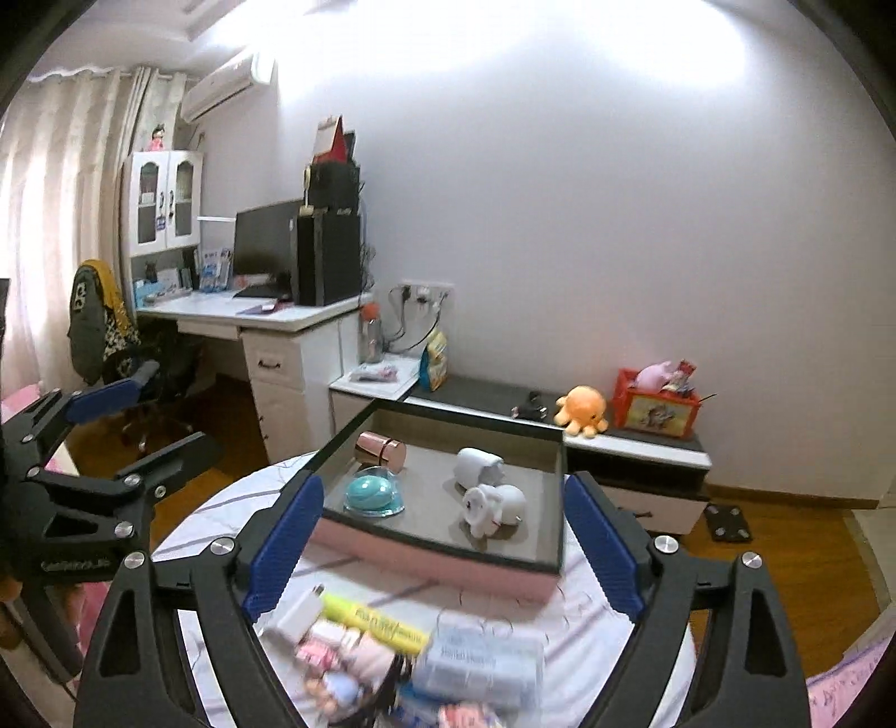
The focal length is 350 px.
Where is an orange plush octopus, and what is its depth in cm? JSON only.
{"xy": [582, 409], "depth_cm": 109.3}
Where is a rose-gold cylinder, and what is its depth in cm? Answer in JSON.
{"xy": [381, 447], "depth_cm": 41.0}
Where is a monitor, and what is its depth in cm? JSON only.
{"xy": [263, 240], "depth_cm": 142.7}
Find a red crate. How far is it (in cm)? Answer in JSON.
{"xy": [656, 412], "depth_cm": 108.0}
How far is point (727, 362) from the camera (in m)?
1.090
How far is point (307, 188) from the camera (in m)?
1.116
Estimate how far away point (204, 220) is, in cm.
174.6
